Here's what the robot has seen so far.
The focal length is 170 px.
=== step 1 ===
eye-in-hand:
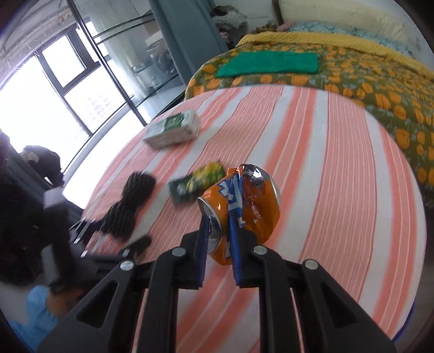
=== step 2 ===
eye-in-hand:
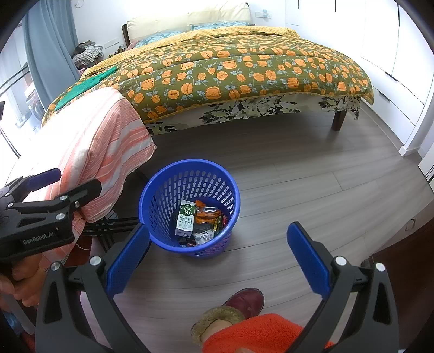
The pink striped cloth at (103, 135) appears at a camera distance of 11 inches.
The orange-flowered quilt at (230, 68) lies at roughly 19 inches from the camera.
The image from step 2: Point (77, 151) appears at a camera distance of 8 inches.
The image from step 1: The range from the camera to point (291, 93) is 12 inches.
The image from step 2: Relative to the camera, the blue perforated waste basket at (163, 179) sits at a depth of 18 inches.
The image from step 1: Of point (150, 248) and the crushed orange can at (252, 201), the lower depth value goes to the crushed orange can at (252, 201).
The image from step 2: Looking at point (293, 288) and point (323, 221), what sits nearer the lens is point (293, 288).
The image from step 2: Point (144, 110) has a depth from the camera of 21 inches.
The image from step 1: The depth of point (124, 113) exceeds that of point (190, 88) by 78 inches.
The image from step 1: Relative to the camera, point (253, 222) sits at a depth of 5 inches.
